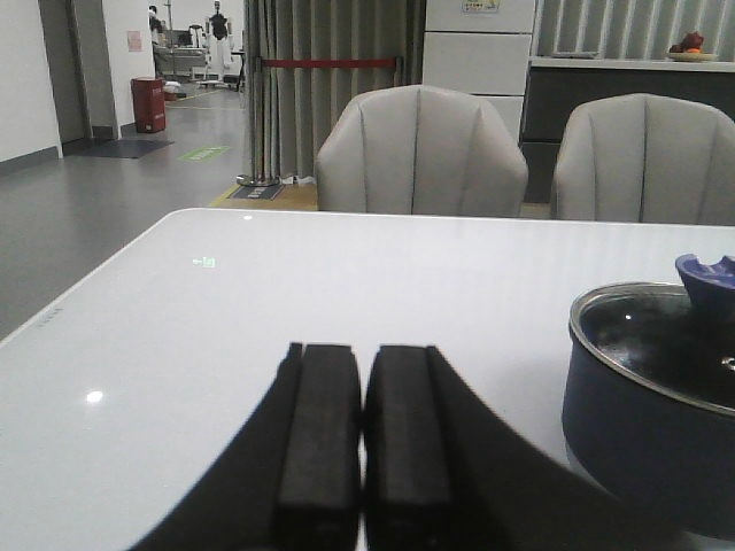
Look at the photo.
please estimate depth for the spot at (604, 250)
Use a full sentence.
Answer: The camera sees the spot at (604, 250) at a depth of 781 millimetres.
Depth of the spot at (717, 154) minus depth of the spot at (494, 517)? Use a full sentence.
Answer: The distance from the camera to the spot at (717, 154) exceeds that to the spot at (494, 517) by 1177 millimetres.
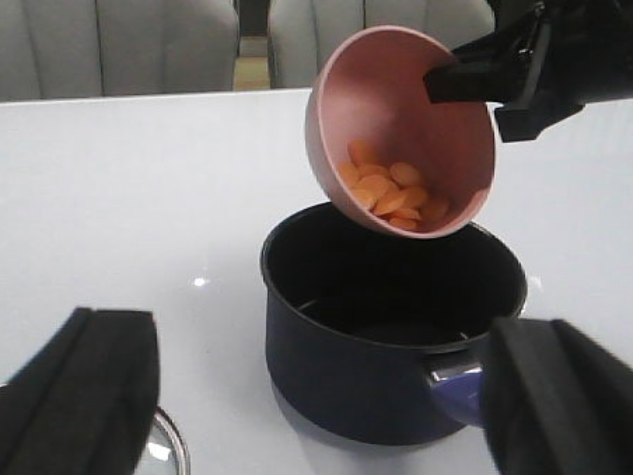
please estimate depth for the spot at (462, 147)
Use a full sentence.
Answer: The camera sees the spot at (462, 147) at a depth of 439 millimetres.
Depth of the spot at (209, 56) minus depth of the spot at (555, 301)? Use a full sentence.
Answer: The distance from the camera to the spot at (209, 56) exceeds that to the spot at (555, 301) by 680 millimetres.
